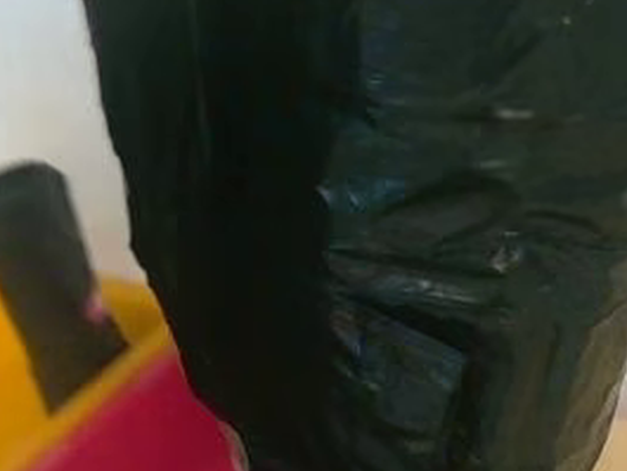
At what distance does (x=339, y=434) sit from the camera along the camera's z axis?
0.095 metres

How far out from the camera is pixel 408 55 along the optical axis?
0.077m

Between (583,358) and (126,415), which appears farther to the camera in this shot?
(126,415)

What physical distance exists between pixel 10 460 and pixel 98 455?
3.8 cm

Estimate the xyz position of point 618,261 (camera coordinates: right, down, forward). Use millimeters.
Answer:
(29, 3, 88)

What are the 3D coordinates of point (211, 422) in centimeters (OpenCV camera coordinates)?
(-5.2, 9.6, 47.2)

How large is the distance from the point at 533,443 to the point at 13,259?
1.182ft

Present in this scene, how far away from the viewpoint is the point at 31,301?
42.9cm

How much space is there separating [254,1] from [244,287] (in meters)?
0.028

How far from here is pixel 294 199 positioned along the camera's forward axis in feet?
0.282

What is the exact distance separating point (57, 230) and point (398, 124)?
0.366 m

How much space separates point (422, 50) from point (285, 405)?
0.133ft

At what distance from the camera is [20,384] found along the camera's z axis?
1.838ft

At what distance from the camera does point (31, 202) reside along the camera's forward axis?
41.4 cm

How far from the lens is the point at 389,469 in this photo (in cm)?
9.5

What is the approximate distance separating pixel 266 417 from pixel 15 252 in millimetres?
341

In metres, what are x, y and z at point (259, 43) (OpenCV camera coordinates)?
(-0.005, -0.016, 0.081)

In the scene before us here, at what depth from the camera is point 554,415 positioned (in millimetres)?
93

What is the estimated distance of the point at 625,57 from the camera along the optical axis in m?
0.078

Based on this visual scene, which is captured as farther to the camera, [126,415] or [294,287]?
[126,415]
